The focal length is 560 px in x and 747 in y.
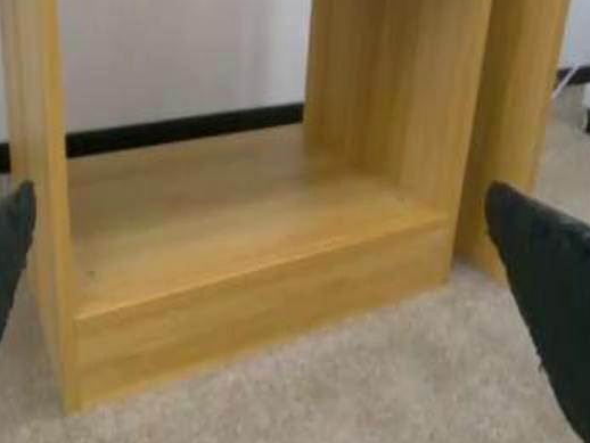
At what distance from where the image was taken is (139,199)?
2.554 ft

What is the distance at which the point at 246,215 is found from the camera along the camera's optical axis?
77.2 centimetres

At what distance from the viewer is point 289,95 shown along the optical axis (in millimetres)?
1324

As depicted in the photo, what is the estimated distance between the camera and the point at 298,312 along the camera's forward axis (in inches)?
28.27

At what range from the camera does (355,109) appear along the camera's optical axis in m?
0.957

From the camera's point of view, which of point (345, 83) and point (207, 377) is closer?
point (207, 377)

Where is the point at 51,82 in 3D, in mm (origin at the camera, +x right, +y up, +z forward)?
(-219, 94, 472)

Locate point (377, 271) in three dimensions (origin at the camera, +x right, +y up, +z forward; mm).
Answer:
(109, -51, 778)

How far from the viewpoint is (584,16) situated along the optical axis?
1824 millimetres

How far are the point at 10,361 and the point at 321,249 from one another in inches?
15.76

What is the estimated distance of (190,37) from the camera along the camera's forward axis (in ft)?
3.743

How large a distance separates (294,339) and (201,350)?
134mm

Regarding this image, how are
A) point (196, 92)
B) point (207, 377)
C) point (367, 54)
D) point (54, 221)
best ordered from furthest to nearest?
point (196, 92) > point (367, 54) > point (207, 377) > point (54, 221)

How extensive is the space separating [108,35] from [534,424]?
0.863 m

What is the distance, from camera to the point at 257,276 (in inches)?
26.13

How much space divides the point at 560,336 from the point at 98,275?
0.576 meters

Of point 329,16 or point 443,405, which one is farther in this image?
point 329,16

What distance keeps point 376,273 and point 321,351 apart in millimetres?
122

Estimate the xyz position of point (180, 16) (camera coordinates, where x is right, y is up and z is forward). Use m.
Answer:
(-0.238, 0.319, 1.117)

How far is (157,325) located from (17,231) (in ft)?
1.687

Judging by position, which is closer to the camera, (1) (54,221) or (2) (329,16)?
(1) (54,221)

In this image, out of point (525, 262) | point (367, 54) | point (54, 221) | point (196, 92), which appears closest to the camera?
point (525, 262)

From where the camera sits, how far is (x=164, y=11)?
109.5 centimetres
